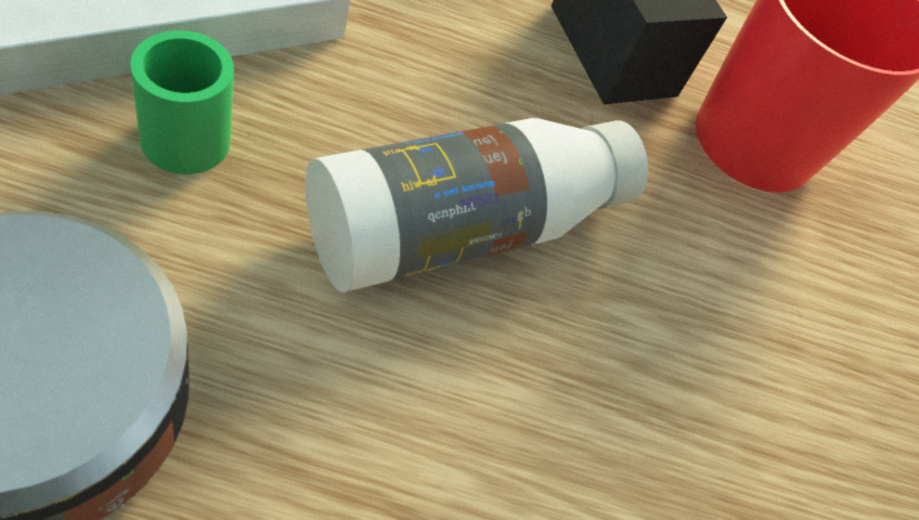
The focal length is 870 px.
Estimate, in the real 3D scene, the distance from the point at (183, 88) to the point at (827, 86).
approximately 22.3 cm
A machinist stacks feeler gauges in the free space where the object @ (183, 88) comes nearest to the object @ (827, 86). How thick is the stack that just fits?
approximately 18.6 cm
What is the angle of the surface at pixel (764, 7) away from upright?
approximately 2°
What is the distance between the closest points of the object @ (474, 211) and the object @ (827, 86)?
approximately 5.5 cm
